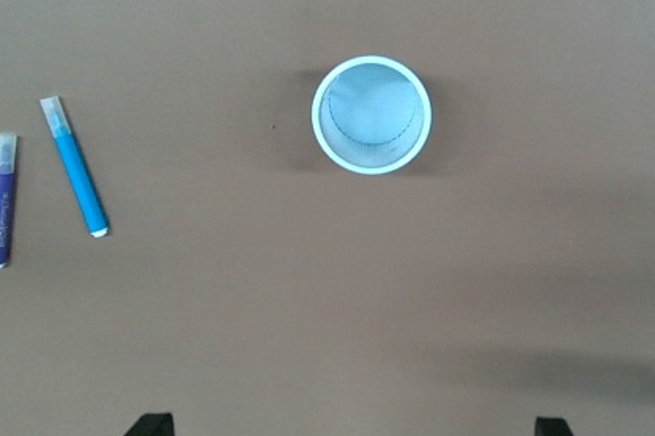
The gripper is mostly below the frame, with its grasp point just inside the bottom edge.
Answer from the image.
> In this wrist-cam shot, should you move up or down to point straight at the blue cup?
In the camera picture, the jaws need to travel toward the blue cup by going up.
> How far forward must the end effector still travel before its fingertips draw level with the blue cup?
Only counting the approach direction, the blue cup is forward of the fingertip plane by 40.7 centimeters.
